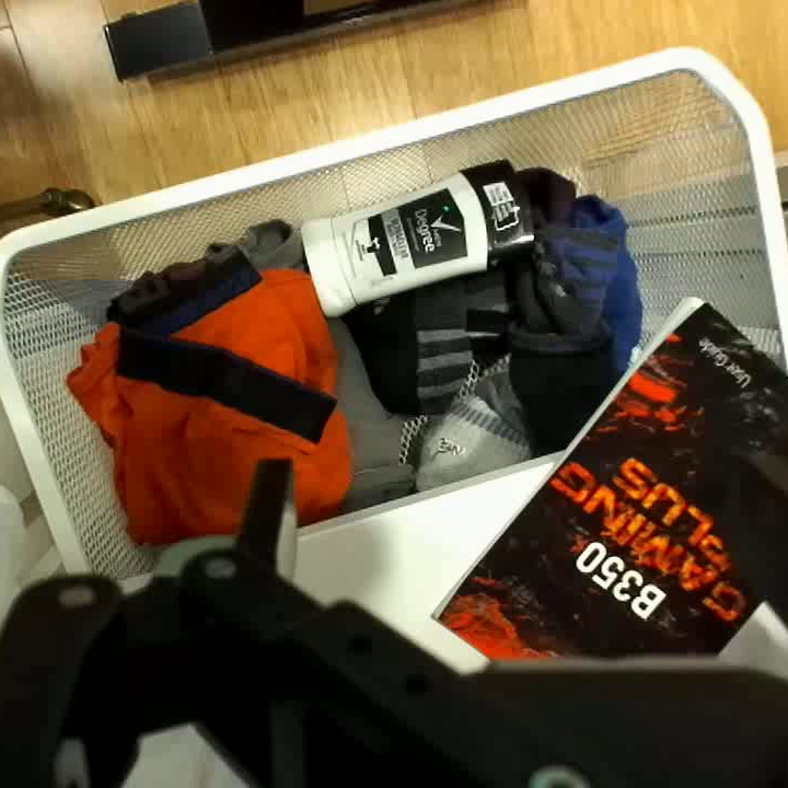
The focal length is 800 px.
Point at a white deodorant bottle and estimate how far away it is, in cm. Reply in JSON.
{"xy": [429, 236], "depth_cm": 51.1}
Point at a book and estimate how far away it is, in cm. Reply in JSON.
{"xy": [604, 578], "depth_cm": 41.8}
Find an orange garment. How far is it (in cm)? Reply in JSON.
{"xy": [192, 444], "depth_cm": 48.1}
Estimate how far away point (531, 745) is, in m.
0.07
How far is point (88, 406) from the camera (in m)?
0.49
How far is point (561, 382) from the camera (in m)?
0.52
